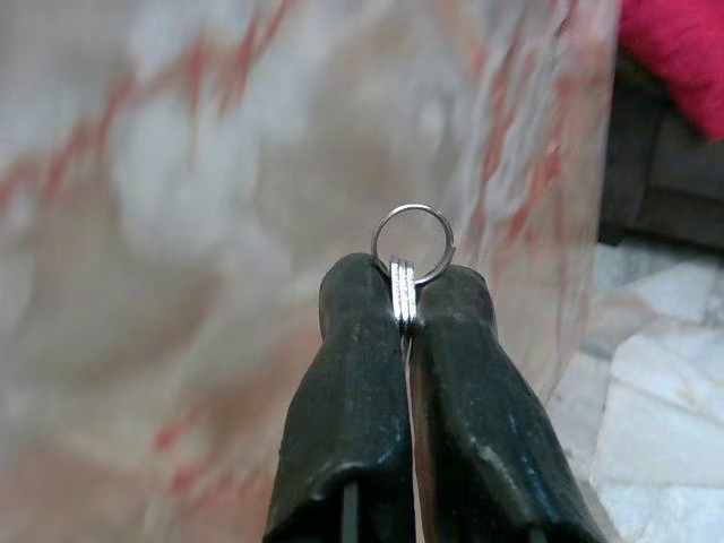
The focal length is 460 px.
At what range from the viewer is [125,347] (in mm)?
165

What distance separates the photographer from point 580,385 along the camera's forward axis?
36.93 inches

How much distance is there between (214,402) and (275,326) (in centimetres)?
4.2

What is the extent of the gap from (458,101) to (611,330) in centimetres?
91.6

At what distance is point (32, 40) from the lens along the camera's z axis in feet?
0.407

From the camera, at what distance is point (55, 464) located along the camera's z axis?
15.7 centimetres

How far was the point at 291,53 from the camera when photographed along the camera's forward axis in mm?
186

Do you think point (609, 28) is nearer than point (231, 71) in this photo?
No

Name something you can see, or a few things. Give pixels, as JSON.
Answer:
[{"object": "silver key ring", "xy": [412, 240]}]

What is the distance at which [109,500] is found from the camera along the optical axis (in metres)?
0.175

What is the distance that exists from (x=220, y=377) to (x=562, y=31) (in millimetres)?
391

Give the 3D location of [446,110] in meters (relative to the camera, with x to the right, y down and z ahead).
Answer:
(0.051, -0.098, 0.281)

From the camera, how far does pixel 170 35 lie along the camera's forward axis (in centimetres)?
14.9

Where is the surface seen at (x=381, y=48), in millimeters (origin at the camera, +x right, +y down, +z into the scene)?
(9, -109, 225)

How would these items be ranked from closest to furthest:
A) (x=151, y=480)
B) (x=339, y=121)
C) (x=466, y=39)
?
(x=151, y=480) → (x=339, y=121) → (x=466, y=39)

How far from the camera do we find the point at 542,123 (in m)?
0.402

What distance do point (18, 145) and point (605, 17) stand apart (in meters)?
0.535

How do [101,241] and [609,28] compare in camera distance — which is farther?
[609,28]
